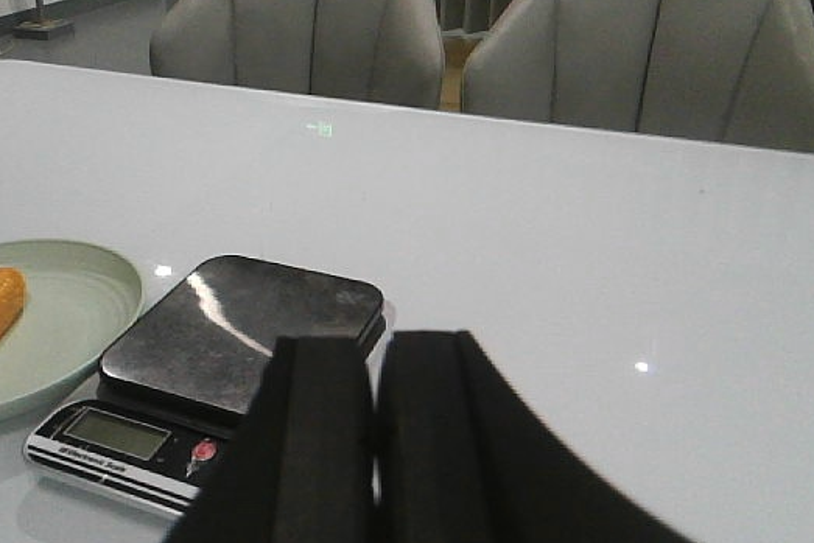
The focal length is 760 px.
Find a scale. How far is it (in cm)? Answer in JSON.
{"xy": [140, 434], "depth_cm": 40.7}
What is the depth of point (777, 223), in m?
0.66
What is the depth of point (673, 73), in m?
1.09
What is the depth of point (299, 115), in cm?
92.2
